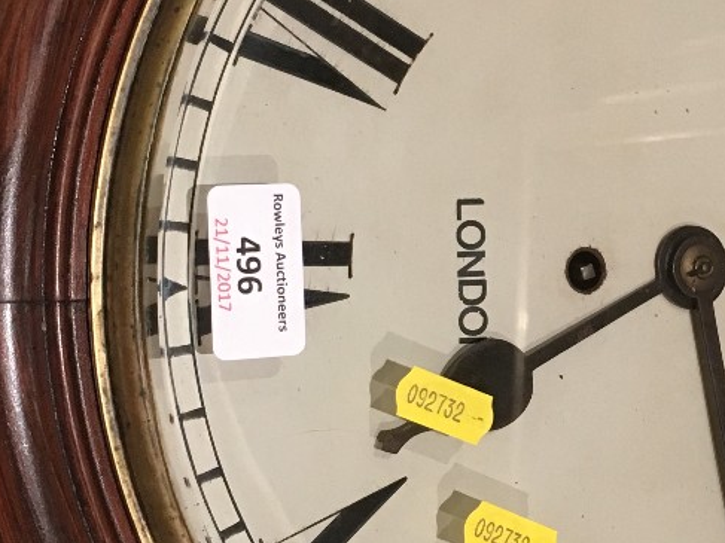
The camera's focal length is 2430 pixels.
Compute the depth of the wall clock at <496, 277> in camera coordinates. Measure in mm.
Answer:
~609 mm
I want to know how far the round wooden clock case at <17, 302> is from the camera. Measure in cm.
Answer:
~55.8 cm
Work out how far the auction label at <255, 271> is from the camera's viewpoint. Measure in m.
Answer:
~0.571 m
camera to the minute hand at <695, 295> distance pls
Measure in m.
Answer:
~0.631 m
